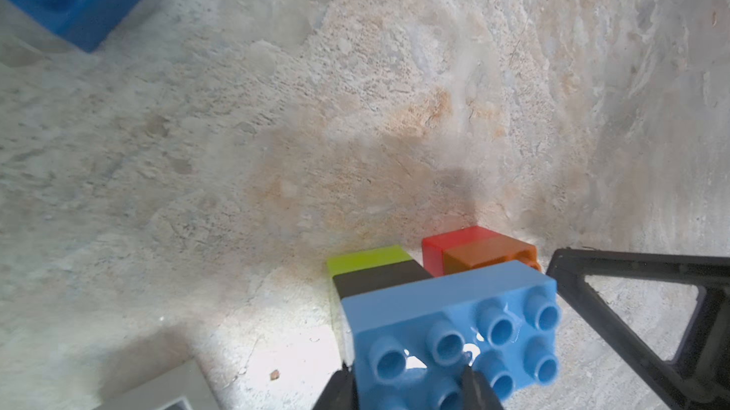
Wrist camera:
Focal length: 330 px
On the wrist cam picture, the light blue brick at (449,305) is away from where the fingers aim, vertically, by 3 cm up.
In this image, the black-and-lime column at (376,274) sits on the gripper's left.
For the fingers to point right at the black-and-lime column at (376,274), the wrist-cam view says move up.
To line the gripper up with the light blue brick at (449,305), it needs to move 1 cm right.
